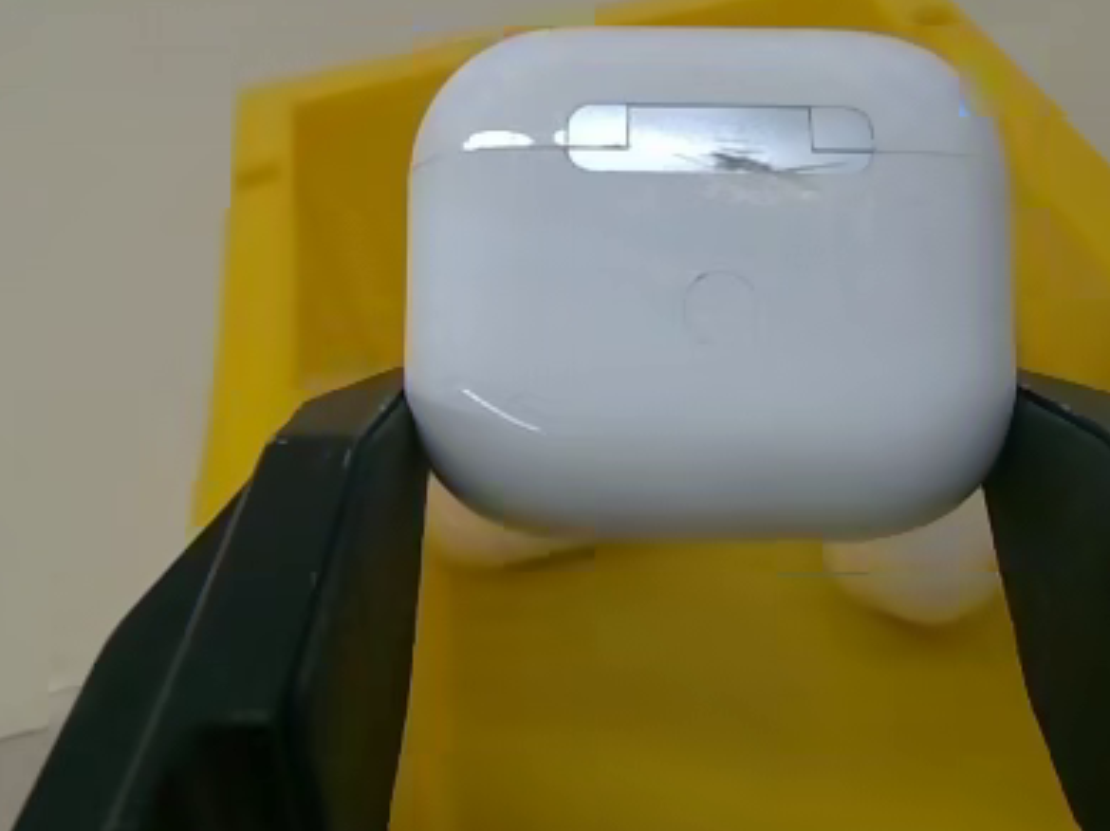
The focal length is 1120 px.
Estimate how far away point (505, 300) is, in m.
0.09
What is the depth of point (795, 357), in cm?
8.7
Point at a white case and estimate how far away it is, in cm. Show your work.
Position in the image: (712, 266)
Edge pixels: (408, 283), (1008, 283)
Size in the image = 1008 - 408 = 600 px
Real size: about 4.9 cm
Depth = focal length * real size / size in the image = 1120 * 4.9 / 600 = 9.1 cm
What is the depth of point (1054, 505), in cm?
8.4
